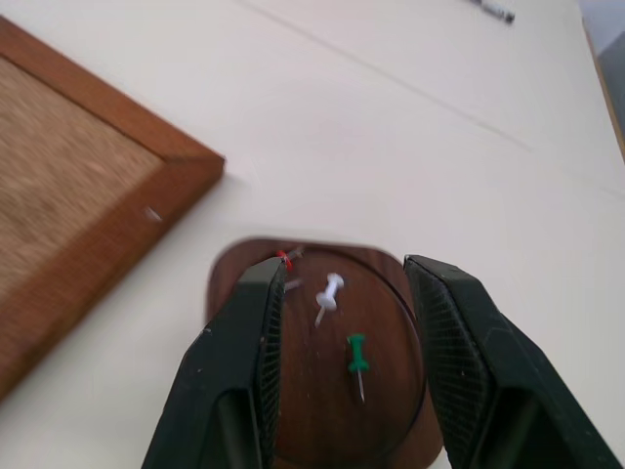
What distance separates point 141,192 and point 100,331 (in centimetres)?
5.5

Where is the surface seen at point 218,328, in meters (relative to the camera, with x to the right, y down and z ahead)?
(-0.016, 0.017, 0.068)

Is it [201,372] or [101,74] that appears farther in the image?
[101,74]

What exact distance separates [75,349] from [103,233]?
41 millimetres

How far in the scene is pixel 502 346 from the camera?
6.2 cm

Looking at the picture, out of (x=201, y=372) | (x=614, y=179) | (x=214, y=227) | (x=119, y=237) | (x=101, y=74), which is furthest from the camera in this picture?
(x=614, y=179)

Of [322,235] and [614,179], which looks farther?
[614,179]

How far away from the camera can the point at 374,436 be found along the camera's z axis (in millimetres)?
136

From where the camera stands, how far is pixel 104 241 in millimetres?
137

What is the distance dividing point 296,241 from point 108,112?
0.100 meters

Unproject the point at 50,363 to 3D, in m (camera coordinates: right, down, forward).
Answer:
(-0.080, 0.040, 0.118)

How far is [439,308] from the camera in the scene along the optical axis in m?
0.077

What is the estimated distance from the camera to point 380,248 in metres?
0.187

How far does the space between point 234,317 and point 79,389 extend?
8.0cm

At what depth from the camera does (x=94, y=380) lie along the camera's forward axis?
119mm

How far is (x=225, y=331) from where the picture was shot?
0.221 ft

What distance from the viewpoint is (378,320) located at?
16.1 centimetres

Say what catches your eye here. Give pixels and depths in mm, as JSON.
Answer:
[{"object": "tray", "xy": [322, 411], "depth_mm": 135}]
